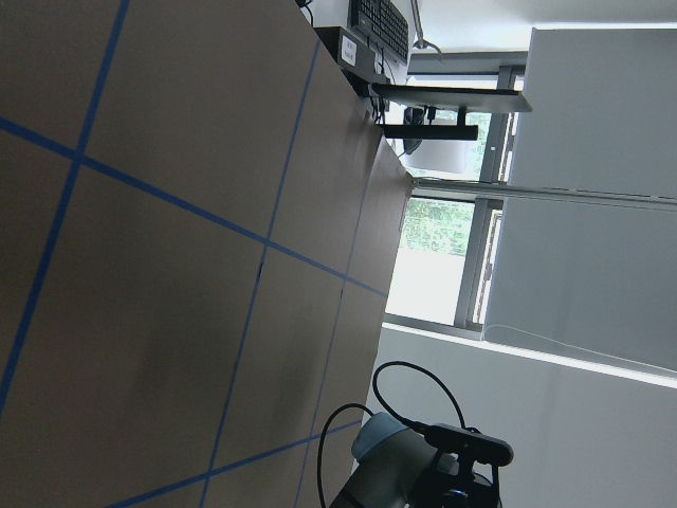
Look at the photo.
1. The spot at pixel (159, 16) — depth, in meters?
The depth is 0.562 m.
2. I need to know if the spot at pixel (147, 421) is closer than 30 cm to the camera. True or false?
false
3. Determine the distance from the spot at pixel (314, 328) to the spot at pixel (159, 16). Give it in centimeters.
I'd say 70.3 cm.
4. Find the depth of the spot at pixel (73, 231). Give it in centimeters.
It's roughly 50.5 cm from the lens.
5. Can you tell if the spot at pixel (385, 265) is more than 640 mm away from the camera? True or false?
true
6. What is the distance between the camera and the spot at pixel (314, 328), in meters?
Depth: 1.092 m.
